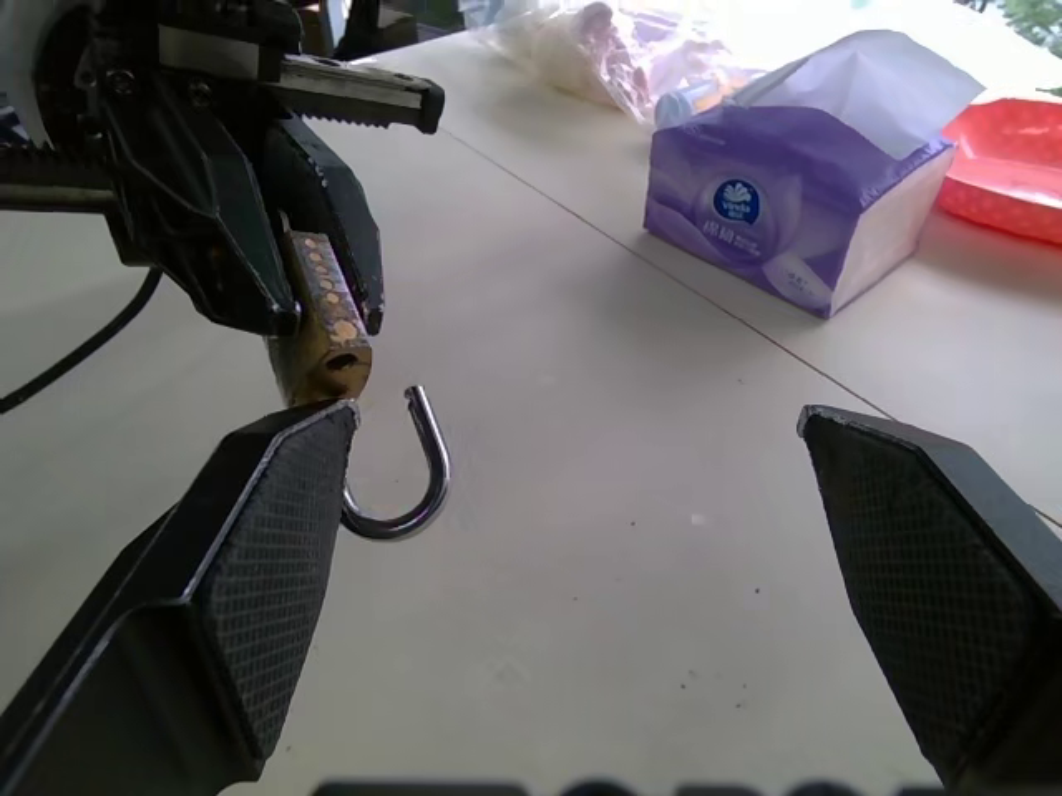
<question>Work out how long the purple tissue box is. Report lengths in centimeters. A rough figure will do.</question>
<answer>14 centimetres</answer>
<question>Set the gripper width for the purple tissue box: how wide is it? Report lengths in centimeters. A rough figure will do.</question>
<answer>9 centimetres</answer>
